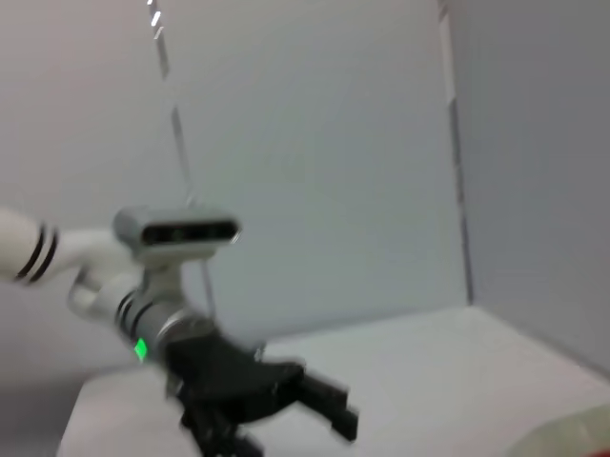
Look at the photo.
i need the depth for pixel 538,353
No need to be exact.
~72 centimeters
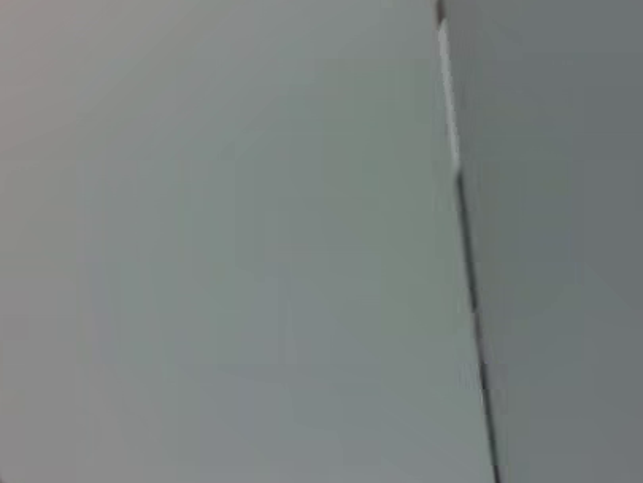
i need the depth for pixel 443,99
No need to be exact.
~83 centimeters
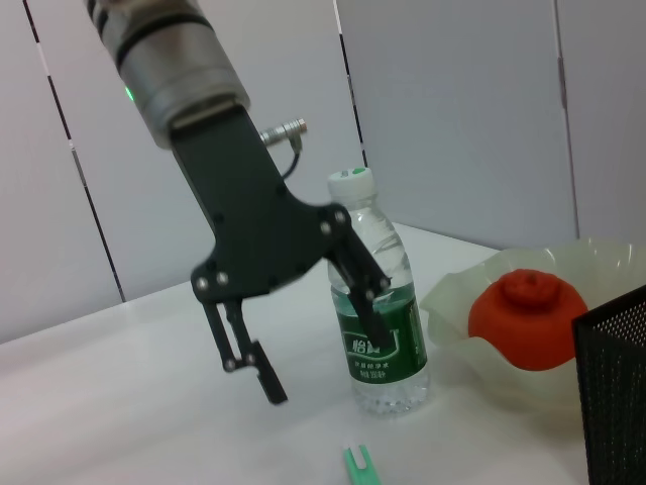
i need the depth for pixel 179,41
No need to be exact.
~31 centimeters
